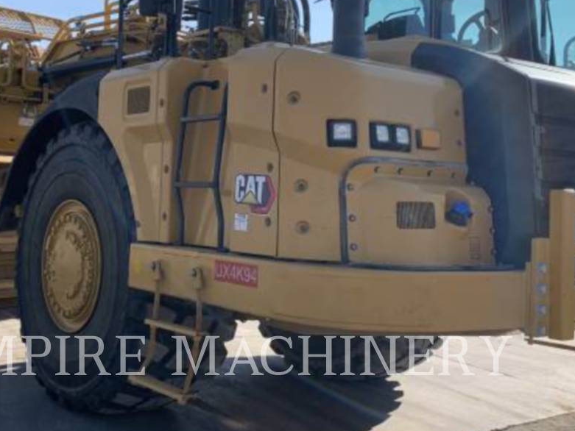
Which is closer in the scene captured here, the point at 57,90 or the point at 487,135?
the point at 487,135

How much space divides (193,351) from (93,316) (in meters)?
0.78

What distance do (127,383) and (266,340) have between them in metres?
2.76

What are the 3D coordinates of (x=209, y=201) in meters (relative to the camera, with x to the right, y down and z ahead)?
(-0.35, -0.06, 3.47)

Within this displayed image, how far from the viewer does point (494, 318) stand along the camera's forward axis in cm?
306

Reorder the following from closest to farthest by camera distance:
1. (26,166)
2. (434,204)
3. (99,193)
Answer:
(434,204) → (99,193) → (26,166)

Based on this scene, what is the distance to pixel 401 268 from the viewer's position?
2971mm

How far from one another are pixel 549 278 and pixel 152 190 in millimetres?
1728

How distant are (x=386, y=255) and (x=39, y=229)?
7.30ft

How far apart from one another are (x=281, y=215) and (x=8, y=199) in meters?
2.50

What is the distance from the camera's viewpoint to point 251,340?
6522mm

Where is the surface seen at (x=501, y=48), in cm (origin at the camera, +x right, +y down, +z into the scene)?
(104, -81, 388)

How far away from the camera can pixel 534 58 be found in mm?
3882

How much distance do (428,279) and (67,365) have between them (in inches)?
84.0

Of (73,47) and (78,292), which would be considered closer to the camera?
(78,292)

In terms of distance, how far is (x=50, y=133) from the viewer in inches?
180

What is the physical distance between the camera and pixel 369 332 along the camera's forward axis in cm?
298

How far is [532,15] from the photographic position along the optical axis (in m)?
3.90

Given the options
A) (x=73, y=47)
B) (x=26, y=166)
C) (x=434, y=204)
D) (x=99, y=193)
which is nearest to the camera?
(x=434, y=204)

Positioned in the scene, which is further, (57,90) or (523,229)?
(57,90)

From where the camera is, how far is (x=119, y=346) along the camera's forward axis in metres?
3.76

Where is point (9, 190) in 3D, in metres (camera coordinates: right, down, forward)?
(-1.77, -0.15, 4.83)

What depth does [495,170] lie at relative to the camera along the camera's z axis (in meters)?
3.36
